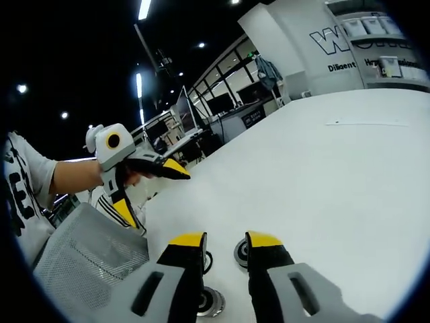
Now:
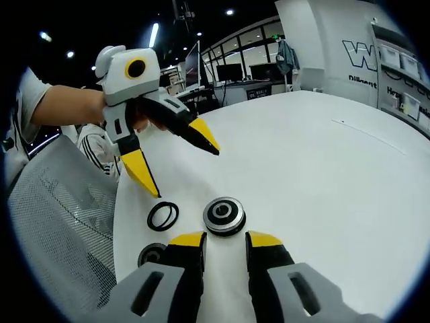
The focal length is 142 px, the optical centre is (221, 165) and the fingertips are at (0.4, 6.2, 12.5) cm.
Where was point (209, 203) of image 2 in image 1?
[237, 243]
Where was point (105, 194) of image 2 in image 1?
[134, 250]
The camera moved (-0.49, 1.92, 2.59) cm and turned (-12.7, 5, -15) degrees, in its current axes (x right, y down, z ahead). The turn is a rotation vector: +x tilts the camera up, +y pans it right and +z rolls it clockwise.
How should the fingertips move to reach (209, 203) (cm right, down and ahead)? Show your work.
In image 1: (237, 243)
Lens distortion: too large to triangulate
Depth ≈ 14.9 cm
Right of the camera = (x − centre x) × depth / focal length = (209 − 221) × 14.9 / 142 = -1.3 cm
Down from the camera = (y − centre y) × depth / focal length = (203 − 165) × 14.9 / 142 = 4.0 cm
Offset = (right, down, depth) − fingertips = (-1.3, 4.0, 14.9) − (0.4, 6.2, 12.5) = (-1.7, -2.2, 2.4) cm
Would closing now pinch that exact spot? no
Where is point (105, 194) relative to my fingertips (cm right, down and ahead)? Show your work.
In image 1: (134, 250)
Lens distortion: too large to triangulate
Depth ≈ 22.2 cm
Right of the camera ≈ -24.7 cm
Down from the camera ≈ 6.2 cm
Offset = (right, down, depth) − fingertips = (-24.7, 6.2, 22.2) − (0.4, 6.2, 12.5) = (-25.1, 0.0, 9.7) cm
Would closing now pinch that exact spot? no
